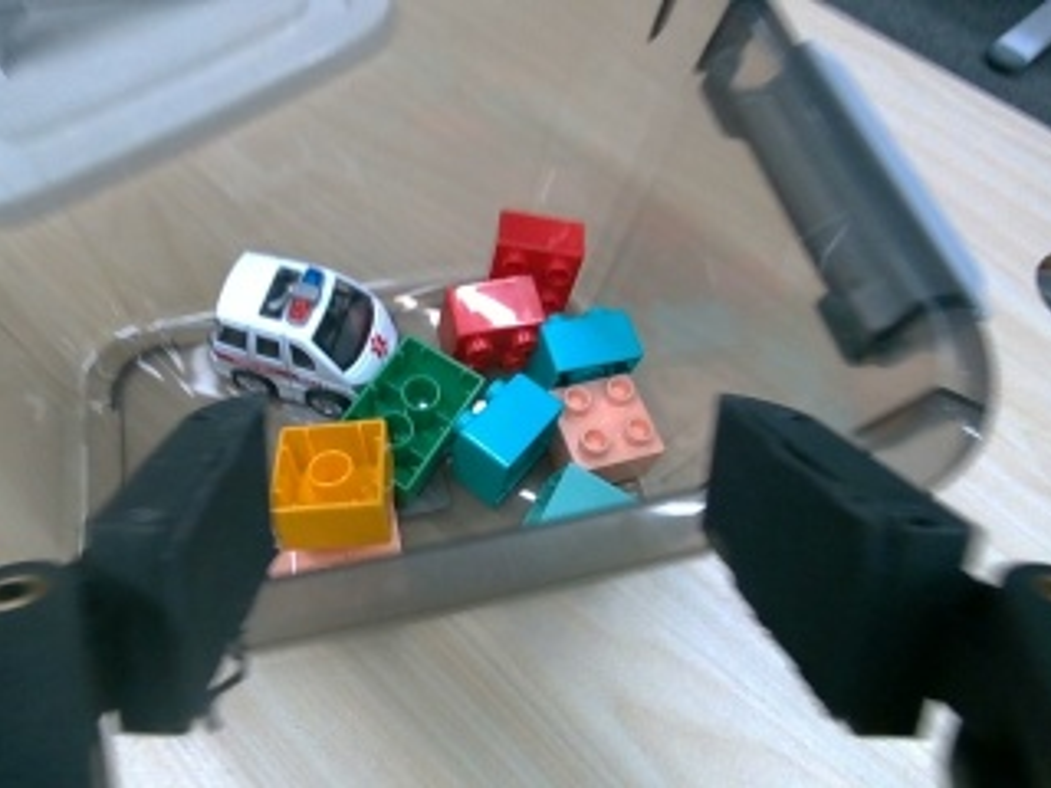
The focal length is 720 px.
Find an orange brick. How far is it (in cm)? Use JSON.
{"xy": [333, 481], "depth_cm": 20.6}
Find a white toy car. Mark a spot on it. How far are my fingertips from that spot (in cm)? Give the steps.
Where the fingertips would meet: pixel (482, 435), depth ~ 11.2 cm
White toy car: pixel (300, 329), depth ~ 23.0 cm
Forward = object depth - fingertip depth = 23.0 - 11.2 = 11.8 cm
Right of the fingertips ~ -4.9 cm
Down from the fingertips ~ -2.7 cm
Distance = sqrt(forward**2 + right**2 + down**2) = sqrt(11.8**2 + (-4.9)**2 + (-2.7)**2) = 13.1 cm
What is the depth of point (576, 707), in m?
0.22
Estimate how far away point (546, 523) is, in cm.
11.5
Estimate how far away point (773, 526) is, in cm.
8.3
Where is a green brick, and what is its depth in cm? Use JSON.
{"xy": [422, 402], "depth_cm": 24.3}
